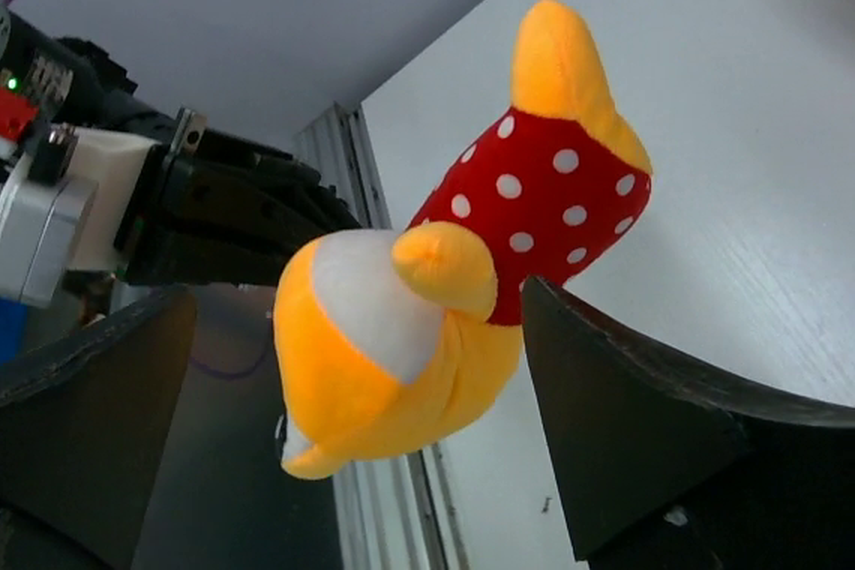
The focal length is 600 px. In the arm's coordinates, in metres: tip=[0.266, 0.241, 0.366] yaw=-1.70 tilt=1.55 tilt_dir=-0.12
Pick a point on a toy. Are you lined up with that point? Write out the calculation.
Toy: at (399, 323)
Spot straight below the gripper: (717, 516)
Error right in the image ≈ -0.019 m
Error up in the image ≈ 0.016 m
Image right, in the arm's axes = (cos(yaw), sin(yaw)) = (cos(-1.70), sin(-1.70)) = (-0.129, -0.992)
Image up, in the arm's axes = (-sin(yaw), cos(yaw)) = (0.992, -0.129)
Move = error right · image right + error up · image up = -0.019 · (-0.129, -0.992) + 0.016 · (0.992, -0.129) = (0.018, 0.017) m
New position = tip + move = (0.266, 0.241) + (0.018, 0.017) = (0.284, 0.258) m
Length of the move = √(0.018² + 0.017²) = 0.025 m
Lined up (within 0.02 m)? 0.025 ≥ 0.02, so no
